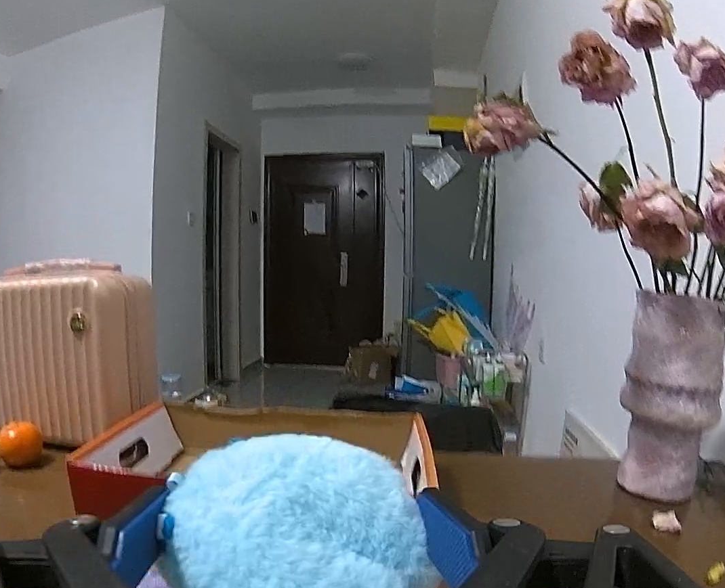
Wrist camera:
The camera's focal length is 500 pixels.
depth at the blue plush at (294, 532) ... 4.1 in.
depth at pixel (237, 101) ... 164.3 in.
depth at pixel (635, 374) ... 20.7 in.
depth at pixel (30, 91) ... 108.1 in.
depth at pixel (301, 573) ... 3.8 in.
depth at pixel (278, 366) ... 196.7 in.
